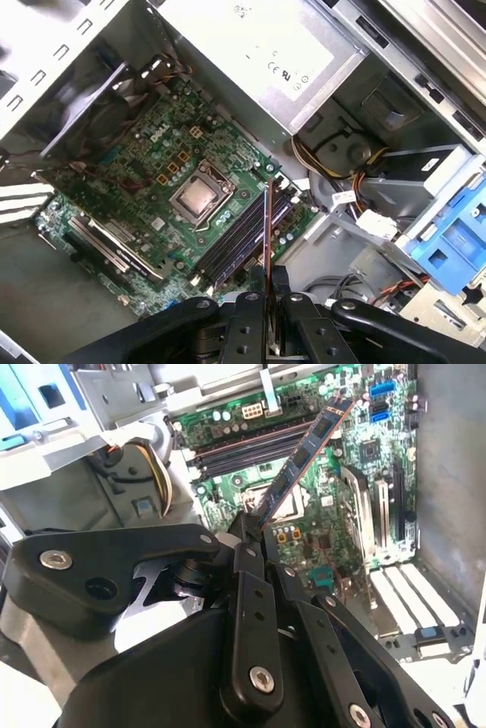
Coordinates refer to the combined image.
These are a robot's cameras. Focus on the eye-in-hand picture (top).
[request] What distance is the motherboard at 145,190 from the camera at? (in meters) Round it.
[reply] The motherboard at 145,190 sits about 0.35 m away.
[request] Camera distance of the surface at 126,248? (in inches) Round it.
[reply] The camera is 11 in from the surface at 126,248.
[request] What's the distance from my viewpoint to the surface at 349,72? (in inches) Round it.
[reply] That's 8 in.
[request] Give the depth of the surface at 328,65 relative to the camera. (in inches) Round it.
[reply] That's 8 in.
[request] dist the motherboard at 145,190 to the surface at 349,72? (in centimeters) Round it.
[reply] That's roughly 25 cm.
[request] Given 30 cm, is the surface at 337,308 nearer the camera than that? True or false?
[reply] True.
